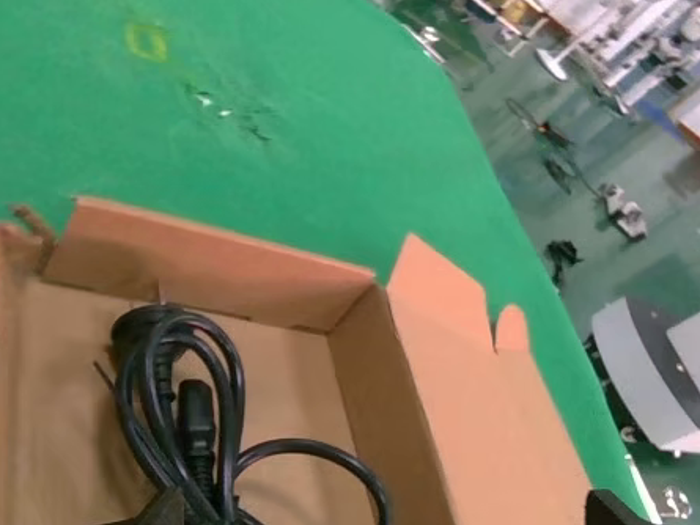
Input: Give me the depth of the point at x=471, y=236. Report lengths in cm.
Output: 59.7 centimetres from the camera.
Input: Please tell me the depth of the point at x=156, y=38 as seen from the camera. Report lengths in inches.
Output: Roughly 18.2 inches from the viewpoint.
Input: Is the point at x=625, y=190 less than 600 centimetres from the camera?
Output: yes
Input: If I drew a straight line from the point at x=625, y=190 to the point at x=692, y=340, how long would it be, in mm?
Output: Close to 2332 millimetres.
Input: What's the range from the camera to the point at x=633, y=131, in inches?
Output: Maybe 219.9 inches.
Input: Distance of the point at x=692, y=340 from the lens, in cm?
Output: Looks like 215.6 centimetres.
